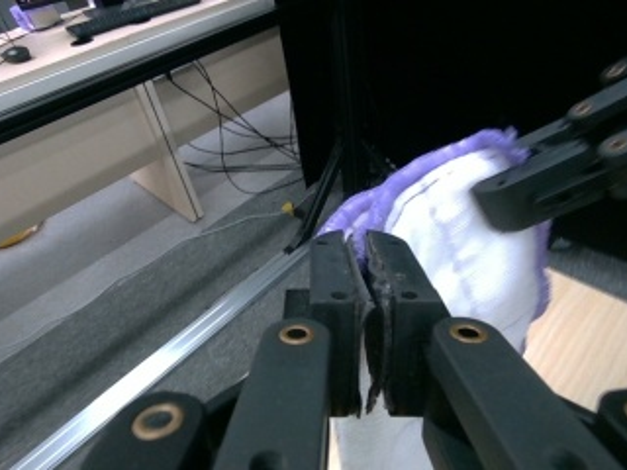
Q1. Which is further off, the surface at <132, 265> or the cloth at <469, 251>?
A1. The surface at <132, 265>

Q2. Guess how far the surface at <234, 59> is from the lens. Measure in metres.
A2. 1.53 m

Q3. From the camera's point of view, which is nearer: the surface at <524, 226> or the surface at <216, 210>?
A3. The surface at <524, 226>

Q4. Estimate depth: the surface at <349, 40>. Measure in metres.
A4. 1.20 m

